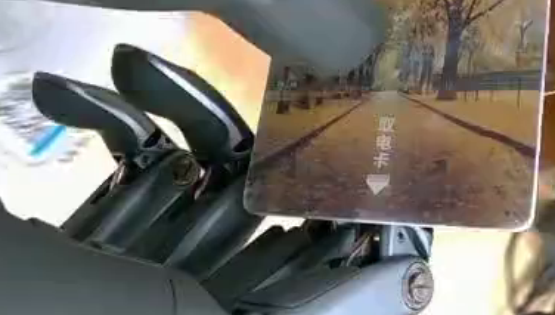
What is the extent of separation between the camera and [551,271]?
460 millimetres

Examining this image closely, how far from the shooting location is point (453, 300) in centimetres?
42.4

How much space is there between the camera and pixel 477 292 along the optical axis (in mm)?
432

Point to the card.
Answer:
[412, 34]

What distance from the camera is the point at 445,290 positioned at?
1.367 ft
